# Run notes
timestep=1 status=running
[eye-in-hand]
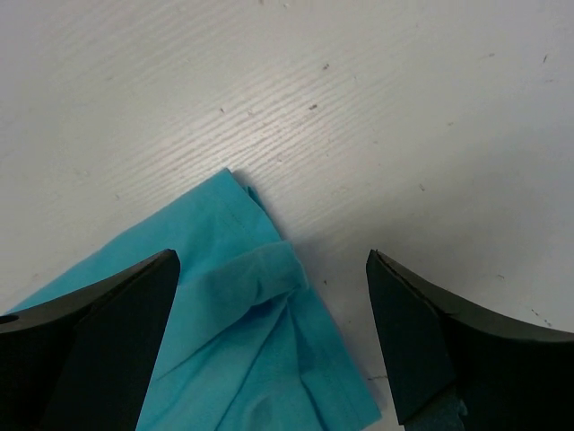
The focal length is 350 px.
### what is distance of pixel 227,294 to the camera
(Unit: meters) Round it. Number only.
0.20

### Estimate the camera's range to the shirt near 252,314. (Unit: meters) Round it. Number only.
0.20

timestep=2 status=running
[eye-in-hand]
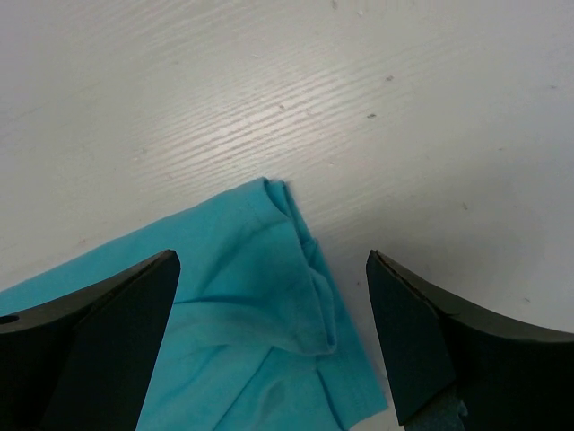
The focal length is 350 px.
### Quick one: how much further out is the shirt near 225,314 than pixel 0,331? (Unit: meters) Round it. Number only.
0.16

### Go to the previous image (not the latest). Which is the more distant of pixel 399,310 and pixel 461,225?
pixel 461,225

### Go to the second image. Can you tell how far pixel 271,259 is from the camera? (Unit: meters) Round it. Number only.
0.21

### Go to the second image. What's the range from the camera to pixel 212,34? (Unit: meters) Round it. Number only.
0.20

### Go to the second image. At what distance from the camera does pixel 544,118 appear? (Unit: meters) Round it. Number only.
0.19

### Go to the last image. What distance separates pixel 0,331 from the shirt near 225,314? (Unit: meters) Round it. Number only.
0.16

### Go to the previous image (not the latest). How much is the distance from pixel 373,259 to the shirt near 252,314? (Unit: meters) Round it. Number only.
0.09

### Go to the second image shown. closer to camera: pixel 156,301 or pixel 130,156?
pixel 156,301

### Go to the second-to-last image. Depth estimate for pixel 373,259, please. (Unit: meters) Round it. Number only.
0.14

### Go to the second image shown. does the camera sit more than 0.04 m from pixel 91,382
Yes.

